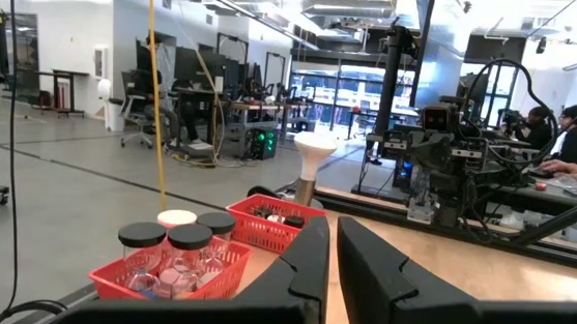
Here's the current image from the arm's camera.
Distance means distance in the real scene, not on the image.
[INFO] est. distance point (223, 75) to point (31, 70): 3.8 m
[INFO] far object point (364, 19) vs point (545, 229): Point (364, 19)
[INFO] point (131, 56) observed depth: 5.6 m
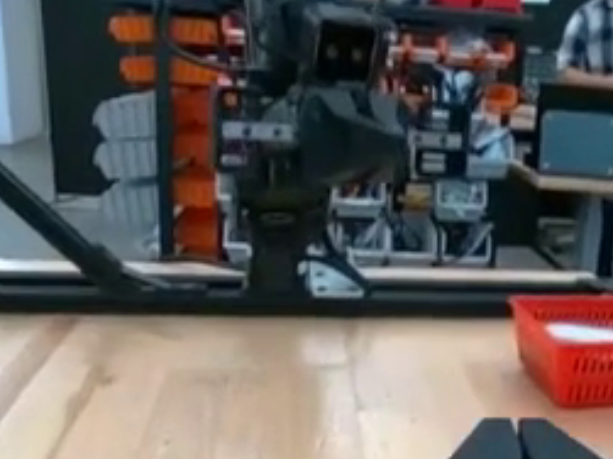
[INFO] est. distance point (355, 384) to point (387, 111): 0.2 m
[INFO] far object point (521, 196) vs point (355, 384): Point (521, 196)
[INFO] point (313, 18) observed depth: 0.6 m
